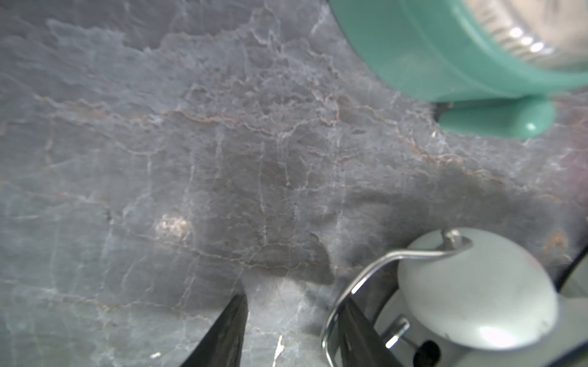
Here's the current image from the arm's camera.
the surface at (81,76) depth (inches): 2.6
the surface at (190,255) observed depth (inches): 3.4
depth to the surface at (231,157) (inches): 3.2
the surface at (257,28) distance to camera (inches): 2.8
the surface at (193,89) depth (inches): 2.8
the surface at (168,170) depth (from camera) (inches): 3.0
point-to-point distance the surface at (190,255)–the surface at (257,28) (inches): 3.4
the surface at (84,202) depth (from camera) (inches): 3.0
